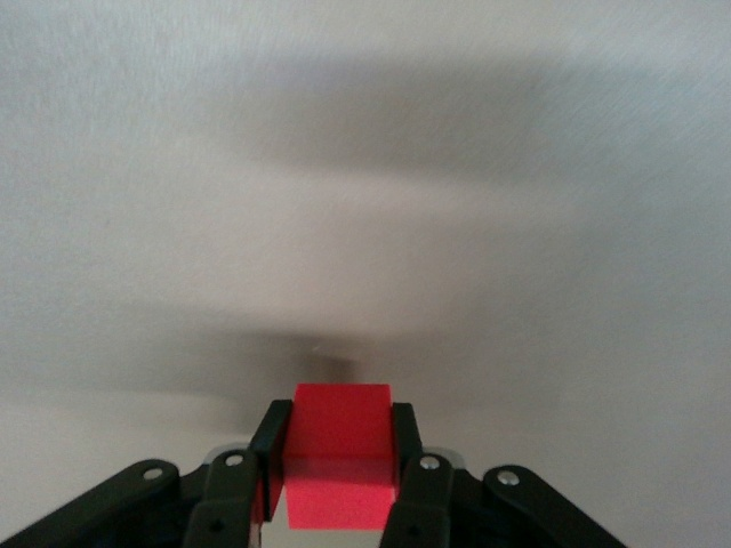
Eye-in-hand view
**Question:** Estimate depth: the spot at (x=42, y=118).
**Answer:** About 13.4 cm

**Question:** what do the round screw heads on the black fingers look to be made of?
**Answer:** Shiny metal

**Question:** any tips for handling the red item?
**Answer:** Grip evenly, lower before releasing

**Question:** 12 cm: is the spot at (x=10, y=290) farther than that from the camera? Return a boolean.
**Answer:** True

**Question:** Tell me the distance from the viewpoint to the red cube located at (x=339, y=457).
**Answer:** About 13.6 cm

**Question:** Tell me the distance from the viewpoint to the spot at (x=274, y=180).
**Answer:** About 14.5 cm

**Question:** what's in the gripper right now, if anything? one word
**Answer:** Cube

